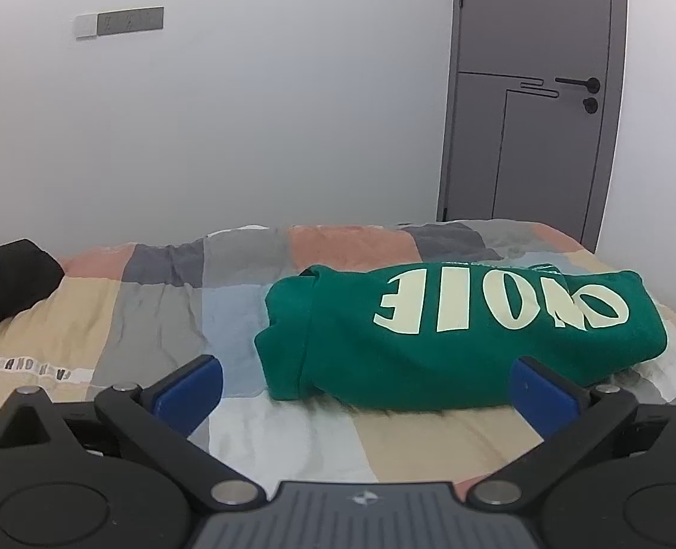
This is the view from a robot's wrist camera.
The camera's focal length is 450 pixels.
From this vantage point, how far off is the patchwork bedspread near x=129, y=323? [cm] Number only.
63.6
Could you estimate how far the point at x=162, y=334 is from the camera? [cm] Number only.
61.4
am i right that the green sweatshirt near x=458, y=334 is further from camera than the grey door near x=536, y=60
no
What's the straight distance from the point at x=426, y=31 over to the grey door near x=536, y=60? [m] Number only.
0.579
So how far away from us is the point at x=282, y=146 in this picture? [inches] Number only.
70.3
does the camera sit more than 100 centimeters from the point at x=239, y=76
yes
